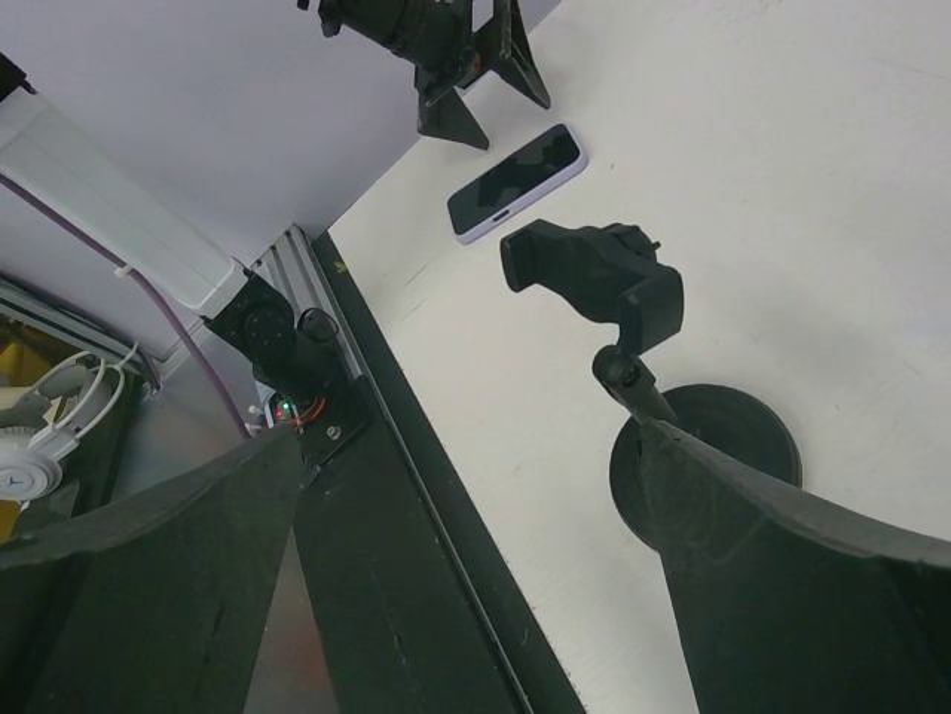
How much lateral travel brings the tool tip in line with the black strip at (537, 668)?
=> Should be 39 millimetres right.
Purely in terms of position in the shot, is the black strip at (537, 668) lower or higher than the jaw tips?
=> The black strip at (537, 668) is lower in the shot.
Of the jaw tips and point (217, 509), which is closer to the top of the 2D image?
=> The jaw tips are closer to the top edge than point (217, 509).
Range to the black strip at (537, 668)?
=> Around 361 millimetres.
